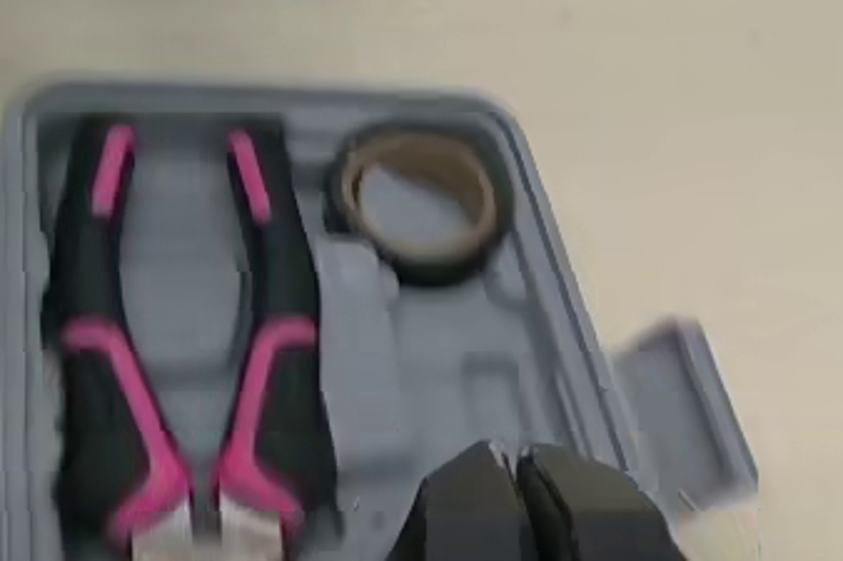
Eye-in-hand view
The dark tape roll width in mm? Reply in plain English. I'd put it at 43 millimeters.
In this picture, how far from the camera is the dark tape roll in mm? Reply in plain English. 238 millimeters from the camera.
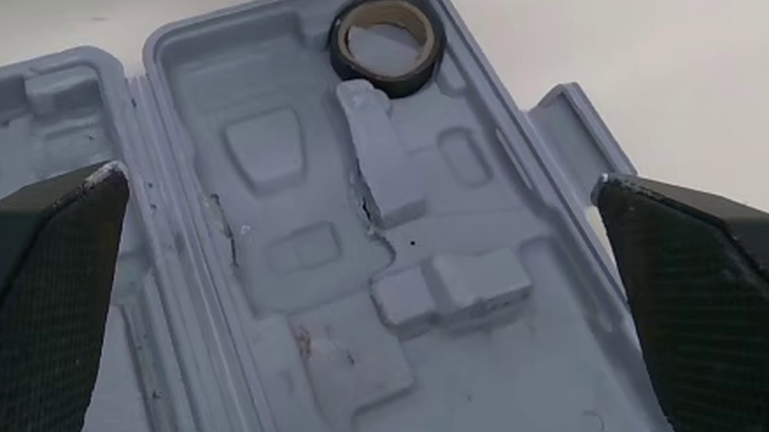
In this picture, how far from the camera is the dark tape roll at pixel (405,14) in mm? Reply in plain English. 272 millimeters from the camera.
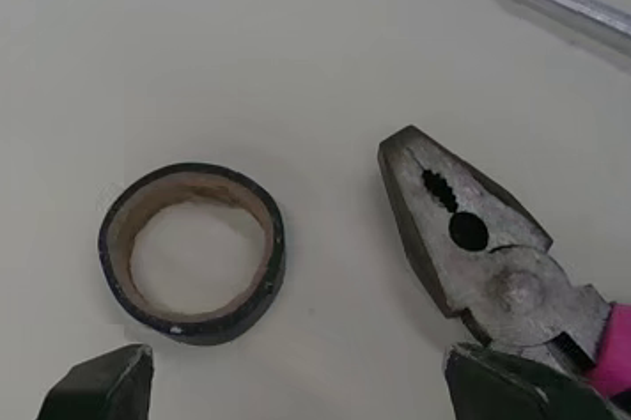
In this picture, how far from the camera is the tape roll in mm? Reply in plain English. 164 millimeters from the camera.
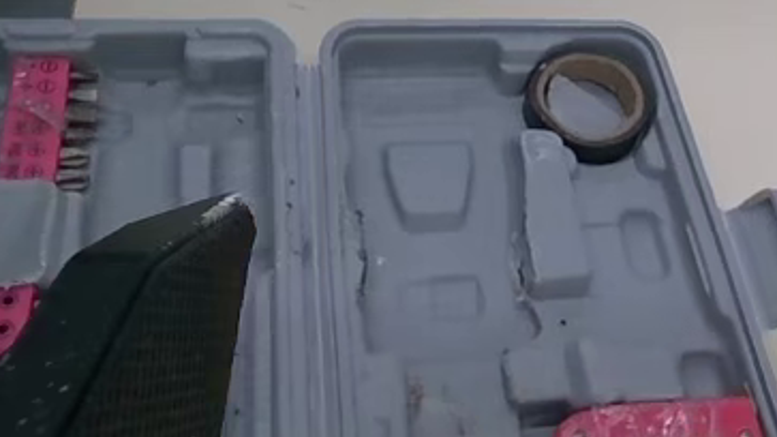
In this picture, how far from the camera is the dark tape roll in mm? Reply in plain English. 292 millimeters from the camera.
